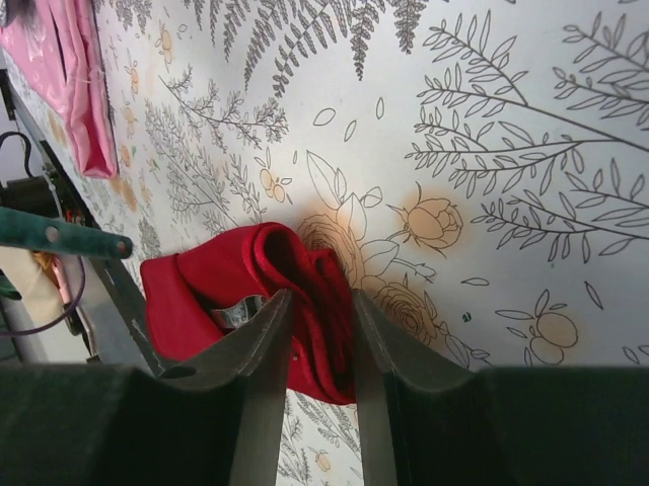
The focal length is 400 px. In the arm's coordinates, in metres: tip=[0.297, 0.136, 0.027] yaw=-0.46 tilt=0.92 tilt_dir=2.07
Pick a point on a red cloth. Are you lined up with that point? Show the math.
Red cloth: pixel (262, 258)
Spot straight below the gripper: (348, 285)
Error right in the image ~ -0.024 m
Error up in the image ~ 0.012 m
Image right, in the arm's axes = (cos(yaw), sin(yaw)) = (cos(-0.46), sin(-0.46)) = (0.896, -0.444)
Image up, in the arm's axes = (-sin(yaw), cos(yaw)) = (0.444, 0.896)
Move = error right * image right + error up * image up = -0.024 * (0.896, -0.444) + 0.012 * (0.444, 0.896) = (-0.016, 0.021) m
Goal = tip + move = (0.297, 0.136) + (-0.016, 0.021) = (0.281, 0.157) m
Length of the move = sqrt((-0.016)**2 + 0.021**2) = 0.026 m
Lined up (within 0.02 m)? 0.026 >= 0.02, so no
